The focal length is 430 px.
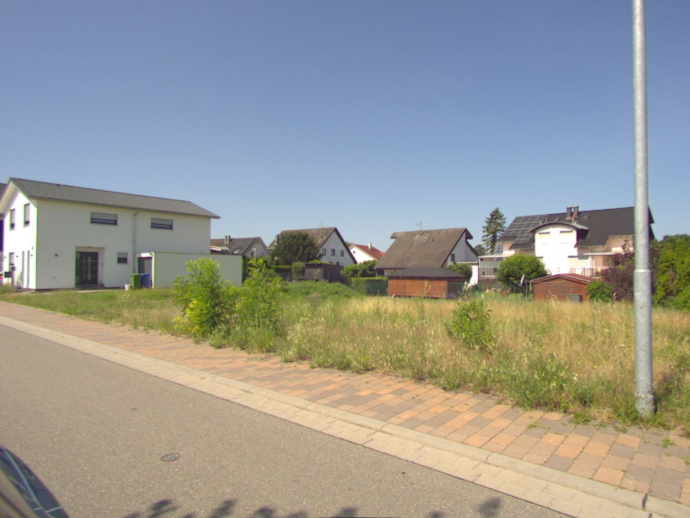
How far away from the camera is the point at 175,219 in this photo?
34.0 meters

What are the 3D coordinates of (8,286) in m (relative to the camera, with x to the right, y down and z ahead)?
(-21.05, 1.68, 27.80)

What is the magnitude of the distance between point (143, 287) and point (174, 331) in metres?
22.0

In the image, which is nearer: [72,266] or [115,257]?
[72,266]

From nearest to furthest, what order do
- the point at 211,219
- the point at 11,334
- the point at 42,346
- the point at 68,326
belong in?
the point at 42,346, the point at 11,334, the point at 68,326, the point at 211,219

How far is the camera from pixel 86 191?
108ft

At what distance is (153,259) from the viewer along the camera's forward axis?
1168 inches

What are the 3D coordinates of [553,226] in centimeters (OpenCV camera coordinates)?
(2456, -373, 4972)

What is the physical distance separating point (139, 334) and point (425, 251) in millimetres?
56775

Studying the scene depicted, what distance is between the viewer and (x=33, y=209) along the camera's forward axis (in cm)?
2776

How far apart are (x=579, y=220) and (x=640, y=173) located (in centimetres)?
5477

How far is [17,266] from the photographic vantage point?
30.2m

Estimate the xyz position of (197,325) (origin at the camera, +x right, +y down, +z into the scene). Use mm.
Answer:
(-3131, 1375, 9292)

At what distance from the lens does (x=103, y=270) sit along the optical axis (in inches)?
1193

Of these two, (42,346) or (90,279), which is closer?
(42,346)

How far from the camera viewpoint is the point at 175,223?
33998 millimetres

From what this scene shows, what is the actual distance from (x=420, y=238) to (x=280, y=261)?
22.4 metres

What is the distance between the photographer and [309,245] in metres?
66.2

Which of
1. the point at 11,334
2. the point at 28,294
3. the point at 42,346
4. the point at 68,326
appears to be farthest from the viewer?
the point at 28,294

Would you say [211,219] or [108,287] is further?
[211,219]

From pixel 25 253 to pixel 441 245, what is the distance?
4892 cm

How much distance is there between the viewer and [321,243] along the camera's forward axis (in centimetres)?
7945

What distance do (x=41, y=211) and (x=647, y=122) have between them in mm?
32240
